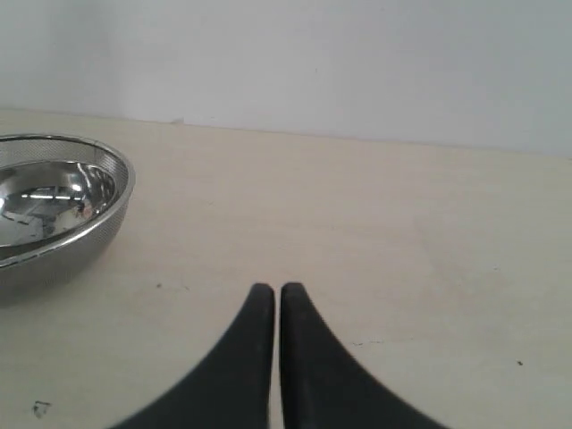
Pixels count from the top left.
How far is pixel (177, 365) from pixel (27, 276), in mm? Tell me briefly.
~121 mm
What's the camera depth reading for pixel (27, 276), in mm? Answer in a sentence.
That's 306 mm.
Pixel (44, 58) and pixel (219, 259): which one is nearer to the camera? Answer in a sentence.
I'd say pixel (219, 259).
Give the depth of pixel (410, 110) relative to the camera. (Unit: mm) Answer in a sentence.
That's 651 mm.
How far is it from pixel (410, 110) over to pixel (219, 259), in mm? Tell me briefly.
Roughly 388 mm.
